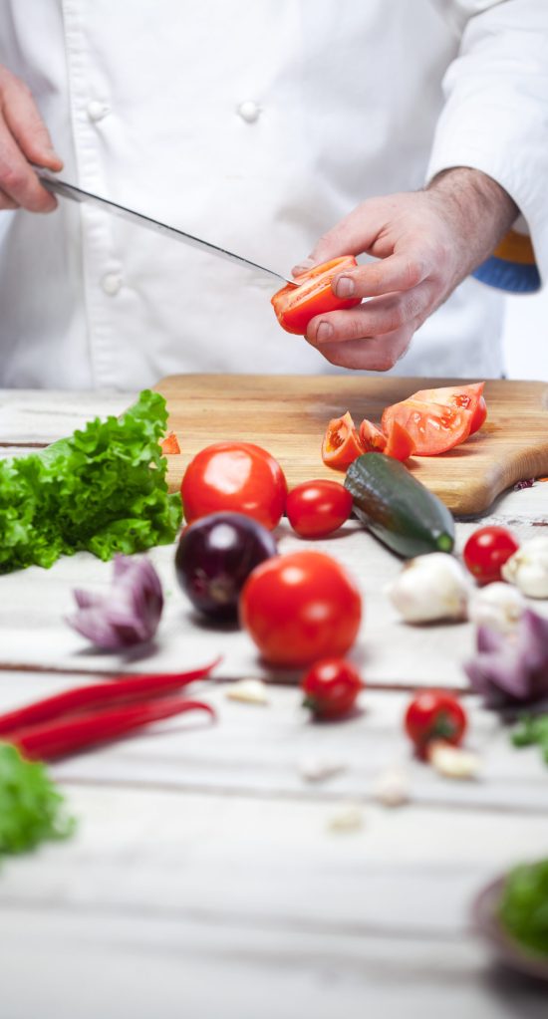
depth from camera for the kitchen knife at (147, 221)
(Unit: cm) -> 143.8 centimeters.
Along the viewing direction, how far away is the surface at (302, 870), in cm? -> 87.3 centimeters.
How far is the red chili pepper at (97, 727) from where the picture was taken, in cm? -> 95.4 centimeters.
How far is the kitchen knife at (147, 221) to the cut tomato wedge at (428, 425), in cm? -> 28.0 centimeters.
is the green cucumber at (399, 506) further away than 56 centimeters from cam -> Yes.
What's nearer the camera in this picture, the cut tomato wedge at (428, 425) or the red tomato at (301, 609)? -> The red tomato.
